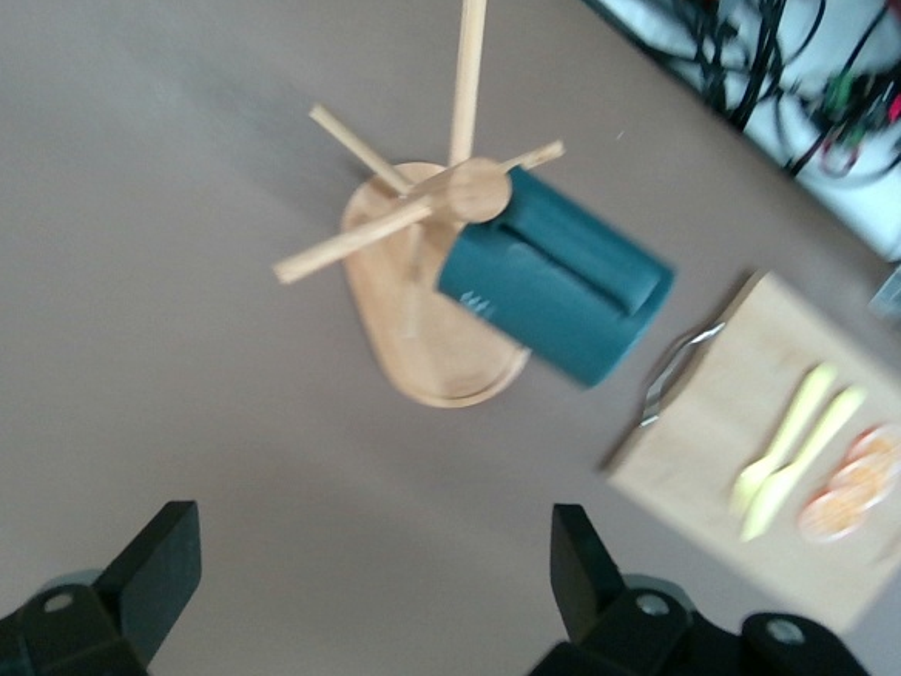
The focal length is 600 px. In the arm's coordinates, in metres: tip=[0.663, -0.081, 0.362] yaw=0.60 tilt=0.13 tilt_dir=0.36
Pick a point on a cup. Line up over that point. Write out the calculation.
Cup: pixel (556, 292)
Going straight down, the gripper lands at: (349, 335)
Gap right in the image ≈ 0.089 m
Gap up in the image ≈ 0.056 m
Image right, in the arm's axes = (cos(yaw), sin(yaw)) = (cos(0.60), sin(0.60)) = (0.825, 0.565)
Image up, in the arm's axes = (-sin(yaw), cos(yaw)) = (-0.565, 0.825)
Move = gap right × image right + gap up × image up = 0.089 × (0.825, 0.565) + 0.056 × (-0.565, 0.825) = (0.042, 0.096) m
New position = tip + move = (0.663, -0.081) + (0.042, 0.096) = (0.705, 0.015) m
Length of the move = √(0.042² + 0.096²) = 0.105 m
Lined up to begin with (within 0.02 m)? 0.105 ≥ 0.02, so no
